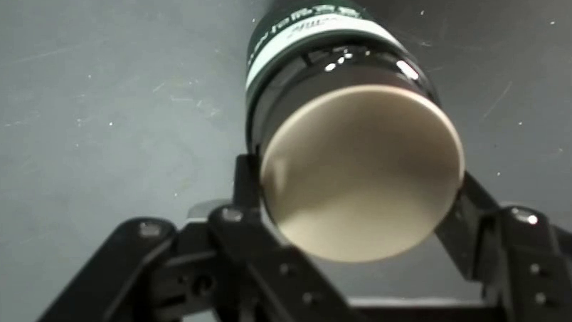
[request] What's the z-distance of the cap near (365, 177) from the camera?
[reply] 5.8 in
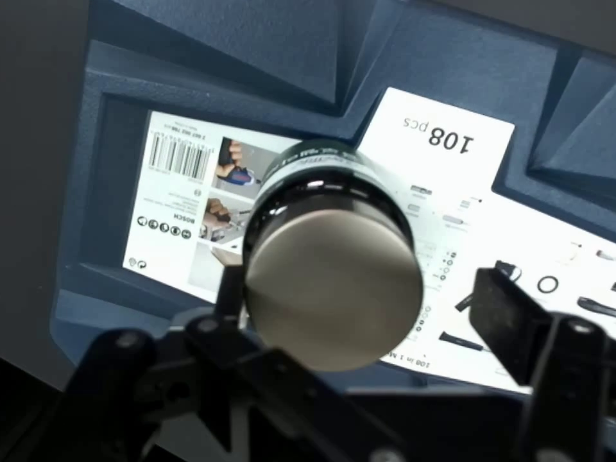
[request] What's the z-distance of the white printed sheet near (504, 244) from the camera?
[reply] 10.3 in
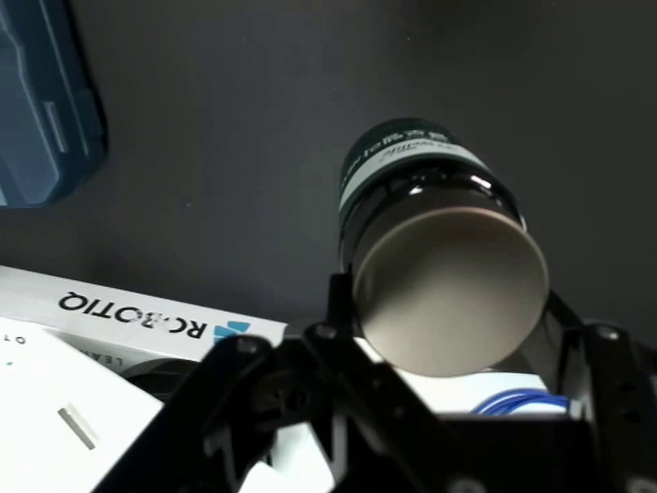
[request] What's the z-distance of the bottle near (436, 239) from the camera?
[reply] 5.5 in
